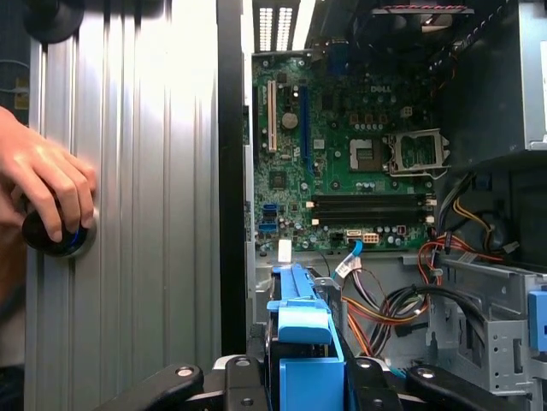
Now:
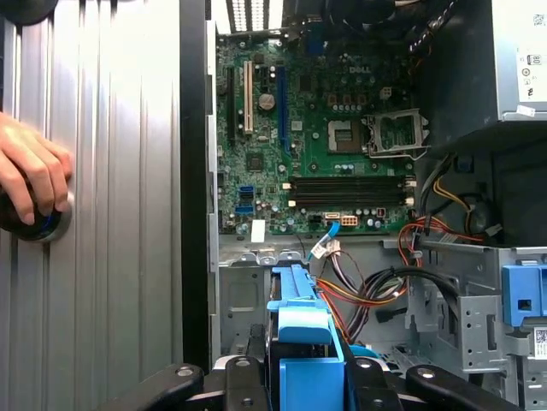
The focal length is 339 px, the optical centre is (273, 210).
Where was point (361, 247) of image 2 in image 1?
[382, 264]
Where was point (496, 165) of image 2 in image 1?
[513, 183]
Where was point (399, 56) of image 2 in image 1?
[420, 77]
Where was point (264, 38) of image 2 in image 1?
[287, 58]
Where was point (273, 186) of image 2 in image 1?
[296, 203]
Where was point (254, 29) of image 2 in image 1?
[278, 49]
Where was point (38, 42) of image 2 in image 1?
[64, 59]
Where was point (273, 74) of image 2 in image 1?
[296, 94]
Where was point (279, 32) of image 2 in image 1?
[301, 52]
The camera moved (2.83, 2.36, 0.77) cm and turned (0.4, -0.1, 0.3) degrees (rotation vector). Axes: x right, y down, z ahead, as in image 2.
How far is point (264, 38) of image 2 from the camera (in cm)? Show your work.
In image 1: (287, 58)
Lens distortion: small
Corrected for the turn = (287, 58) rotated by (-0.4, 0.1, -0.3) degrees = (287, 61)
Disparity in x = 287 − 264 = 23 px
Pixels from centre = 287 − 273 = 14 px
Depth = (focal length × move right − pixels from centre × move ahead) ÷ disparity = (339 × 2.83 − 14 × 0.77) ÷ 23 = (959.37 − 10.78) ÷ 23 = 948.59 ÷ 23 = 41.2 cm
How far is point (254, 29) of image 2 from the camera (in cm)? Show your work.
In image 1: (278, 49)
Lens distortion: small
Corrected for the turn = (278, 49) rotated by (-0.4, 0.1, -0.3) degrees = (278, 52)
Disparity in x = 278 − 254 = 24 px
Pixels from centre = 278 − 273 = 5 px
Depth = (focal length × move right − pixels from centre × move ahead) ÷ disparity = (339 × 2.83 − 5 × 0.77) ÷ 24 = (959.37 − 3.85) ÷ 24 = 955.52 ÷ 24 = 39.8 cm
